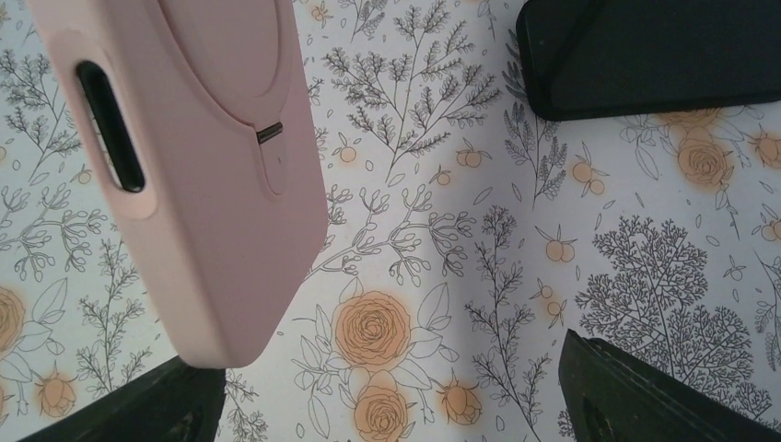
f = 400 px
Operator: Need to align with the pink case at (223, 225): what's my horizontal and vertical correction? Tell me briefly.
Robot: You'd go 3.3 centimeters to the left and 4.0 centimeters up.
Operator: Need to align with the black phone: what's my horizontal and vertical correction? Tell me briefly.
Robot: You'd go 12.5 centimeters to the right and 6.2 centimeters up.
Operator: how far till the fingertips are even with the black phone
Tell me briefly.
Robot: Approx. 17.2 centimeters.
